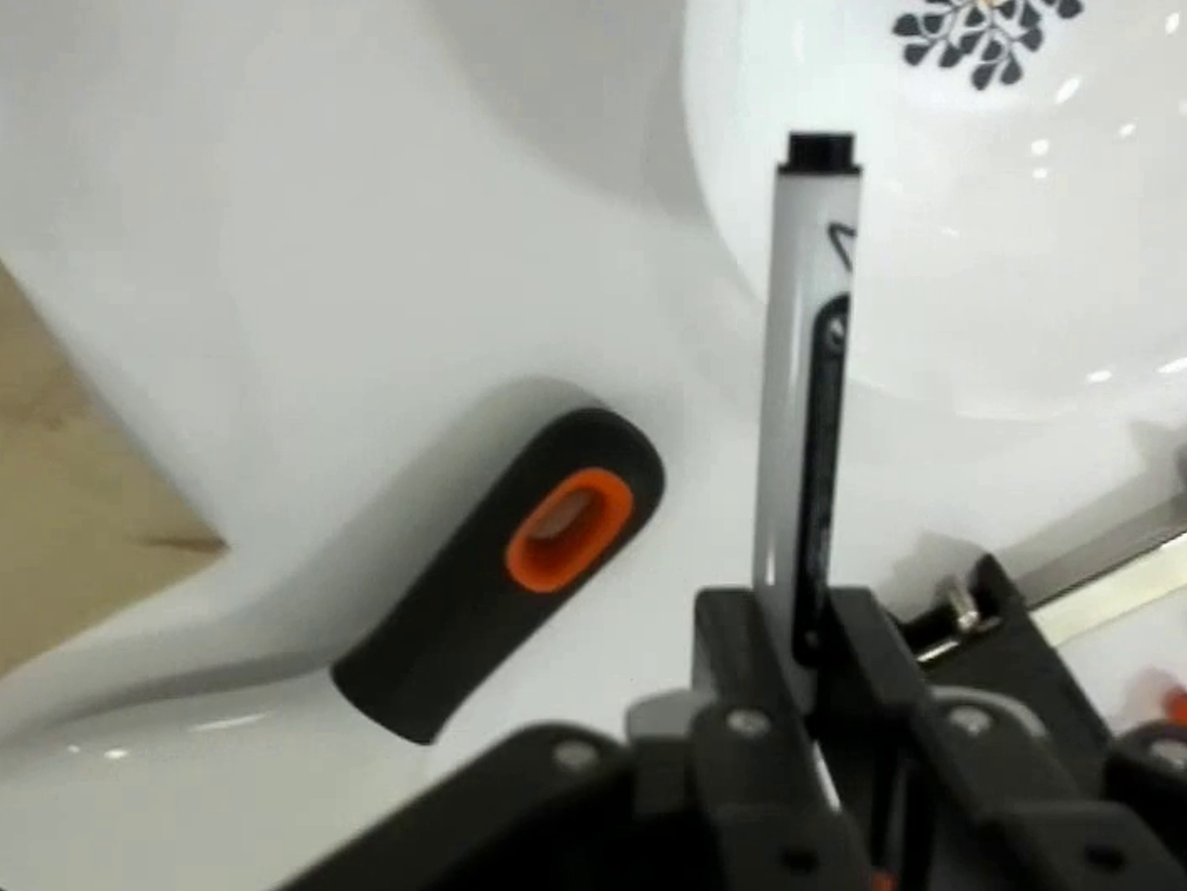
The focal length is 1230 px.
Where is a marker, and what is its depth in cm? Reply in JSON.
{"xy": [806, 346], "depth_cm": 15.5}
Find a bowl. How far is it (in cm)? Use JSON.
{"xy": [1152, 213], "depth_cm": 28.6}
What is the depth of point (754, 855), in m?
0.098
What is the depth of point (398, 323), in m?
0.307
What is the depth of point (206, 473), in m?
0.326
